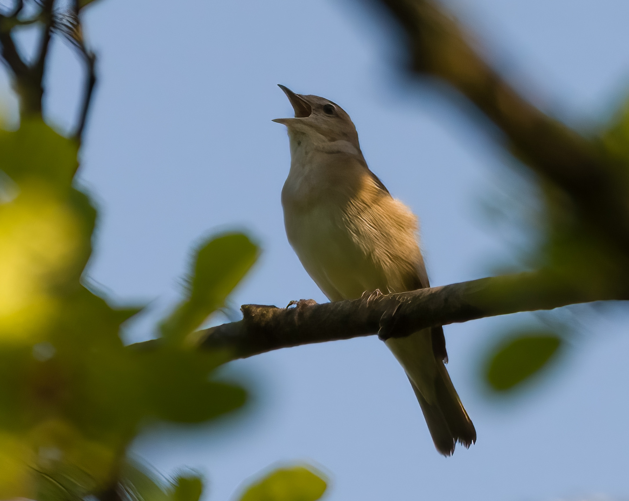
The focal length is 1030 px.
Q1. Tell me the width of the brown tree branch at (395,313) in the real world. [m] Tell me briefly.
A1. Approximately 0.014 metres.

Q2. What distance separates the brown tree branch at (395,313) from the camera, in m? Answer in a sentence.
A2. That's 0.343 metres.

